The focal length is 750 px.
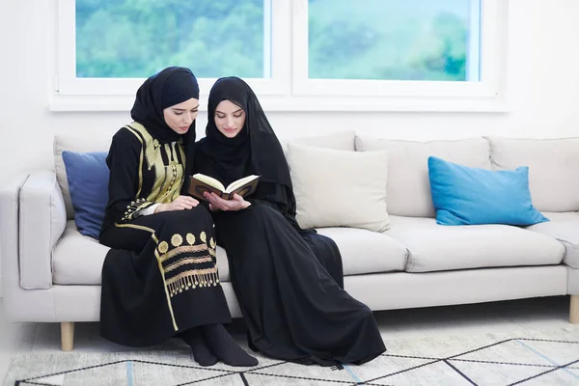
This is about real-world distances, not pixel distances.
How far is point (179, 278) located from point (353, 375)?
69cm

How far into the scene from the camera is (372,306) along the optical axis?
9.86ft

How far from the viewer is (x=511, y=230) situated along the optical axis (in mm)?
3279

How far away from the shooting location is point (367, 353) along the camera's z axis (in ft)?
8.62

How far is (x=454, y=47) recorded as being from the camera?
14.2ft

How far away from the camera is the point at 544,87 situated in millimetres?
4297

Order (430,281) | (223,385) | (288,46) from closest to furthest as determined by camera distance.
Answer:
(223,385) < (430,281) < (288,46)

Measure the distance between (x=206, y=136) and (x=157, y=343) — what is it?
3.03ft

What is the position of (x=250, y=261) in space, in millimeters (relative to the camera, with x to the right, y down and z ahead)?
(-144, 255, 2777)

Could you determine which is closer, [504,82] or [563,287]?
[563,287]

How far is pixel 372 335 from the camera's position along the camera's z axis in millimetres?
2645

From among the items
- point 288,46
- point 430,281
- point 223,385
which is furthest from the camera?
point 288,46

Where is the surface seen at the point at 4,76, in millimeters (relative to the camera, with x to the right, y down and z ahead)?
(-1359, -554, 3582)

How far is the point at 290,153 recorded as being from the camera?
134 inches

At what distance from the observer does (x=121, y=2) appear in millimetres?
3803

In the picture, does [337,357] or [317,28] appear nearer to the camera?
[337,357]

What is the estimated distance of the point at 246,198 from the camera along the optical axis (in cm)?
305

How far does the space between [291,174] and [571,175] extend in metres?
1.53

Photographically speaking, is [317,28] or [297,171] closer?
[297,171]

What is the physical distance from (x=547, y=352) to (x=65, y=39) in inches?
102

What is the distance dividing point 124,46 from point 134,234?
56.2 inches

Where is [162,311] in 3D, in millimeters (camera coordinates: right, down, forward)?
(-454, 423, 2691)

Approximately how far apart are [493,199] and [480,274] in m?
0.47
